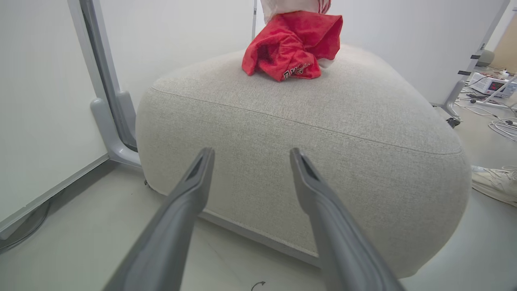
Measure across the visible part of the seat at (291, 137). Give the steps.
Actual span ≈ 50.8 cm
Edges: (157, 81), (464, 211)
Span in the image = √((464 - 157)² + (211 - 81)²) = 333 px
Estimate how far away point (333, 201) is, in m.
0.072
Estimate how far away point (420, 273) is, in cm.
41.9
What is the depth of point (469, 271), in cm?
42.6
